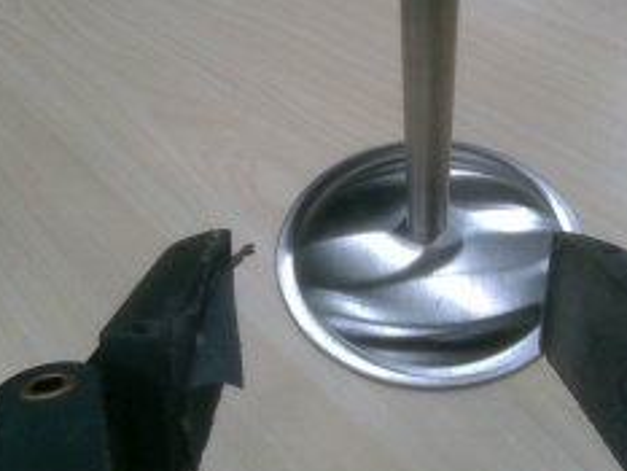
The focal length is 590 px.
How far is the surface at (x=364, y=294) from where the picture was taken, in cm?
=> ~27.0 cm
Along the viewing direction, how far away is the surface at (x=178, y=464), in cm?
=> ~7.4 cm
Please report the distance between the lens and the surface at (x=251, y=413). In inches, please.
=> ~9.7 in
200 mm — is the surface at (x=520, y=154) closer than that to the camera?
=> nope
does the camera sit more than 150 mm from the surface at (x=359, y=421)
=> yep
